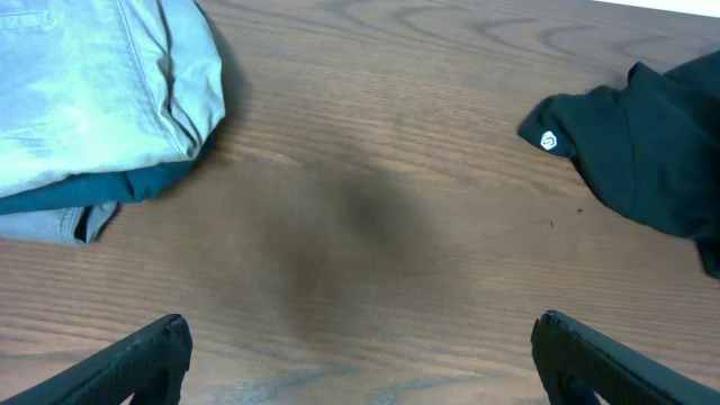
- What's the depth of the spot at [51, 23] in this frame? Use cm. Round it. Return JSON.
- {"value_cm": 28}
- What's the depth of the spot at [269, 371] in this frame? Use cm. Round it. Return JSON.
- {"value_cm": 28}
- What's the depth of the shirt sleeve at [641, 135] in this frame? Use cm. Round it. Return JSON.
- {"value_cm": 37}
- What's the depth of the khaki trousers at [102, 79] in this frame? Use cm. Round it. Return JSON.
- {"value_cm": 25}
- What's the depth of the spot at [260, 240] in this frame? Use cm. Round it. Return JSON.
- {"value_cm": 33}
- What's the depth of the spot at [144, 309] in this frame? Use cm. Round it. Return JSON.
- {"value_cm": 29}
